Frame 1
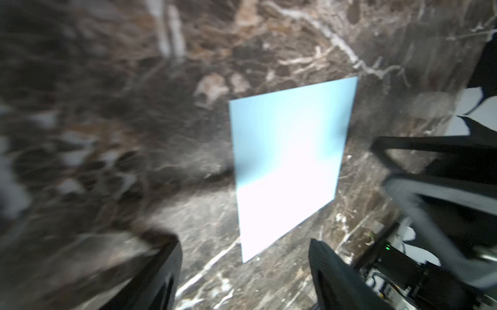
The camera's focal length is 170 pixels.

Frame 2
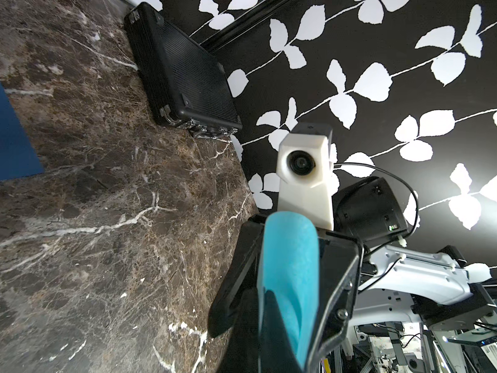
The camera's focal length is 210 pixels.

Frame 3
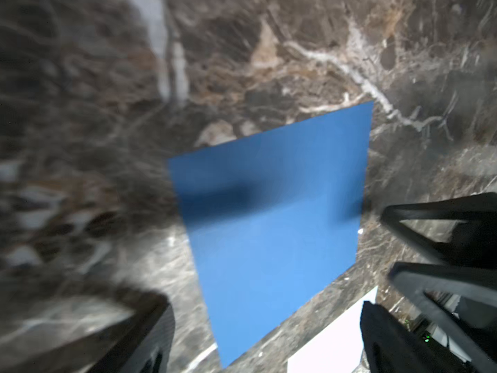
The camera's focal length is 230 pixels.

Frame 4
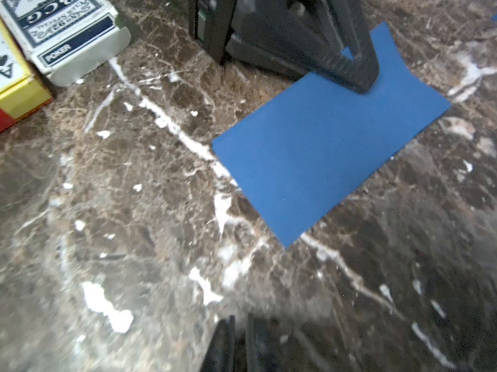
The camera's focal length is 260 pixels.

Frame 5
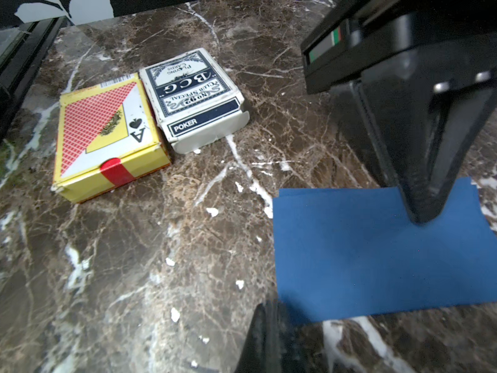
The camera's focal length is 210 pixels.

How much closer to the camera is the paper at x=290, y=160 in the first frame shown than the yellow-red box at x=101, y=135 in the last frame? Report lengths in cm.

2 cm

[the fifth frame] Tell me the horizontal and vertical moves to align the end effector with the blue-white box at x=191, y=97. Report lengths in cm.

left by 6 cm, up by 8 cm

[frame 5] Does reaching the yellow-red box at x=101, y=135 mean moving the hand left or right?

left

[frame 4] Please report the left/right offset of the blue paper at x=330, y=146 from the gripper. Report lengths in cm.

right by 5 cm

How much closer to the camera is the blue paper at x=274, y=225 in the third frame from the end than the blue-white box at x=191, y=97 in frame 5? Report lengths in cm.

5 cm

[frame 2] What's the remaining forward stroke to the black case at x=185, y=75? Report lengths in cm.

roughly 41 cm

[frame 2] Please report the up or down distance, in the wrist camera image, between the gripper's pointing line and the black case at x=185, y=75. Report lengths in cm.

up by 8 cm

